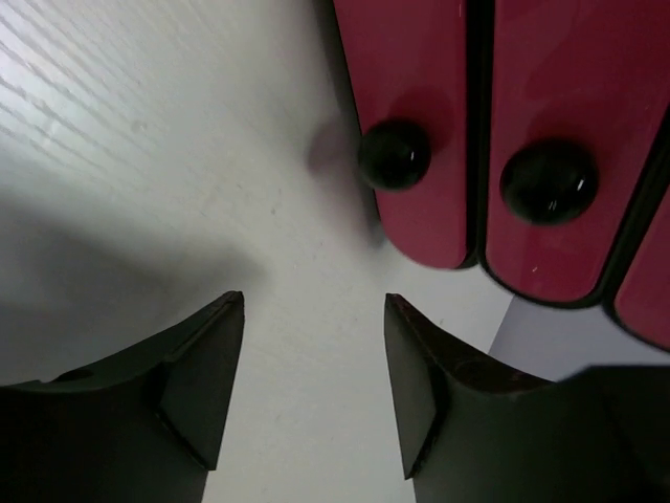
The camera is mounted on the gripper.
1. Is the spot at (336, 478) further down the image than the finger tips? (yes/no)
yes
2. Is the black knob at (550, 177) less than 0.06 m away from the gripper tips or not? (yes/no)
no
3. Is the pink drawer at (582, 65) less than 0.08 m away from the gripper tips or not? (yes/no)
no
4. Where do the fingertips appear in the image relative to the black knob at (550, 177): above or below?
below
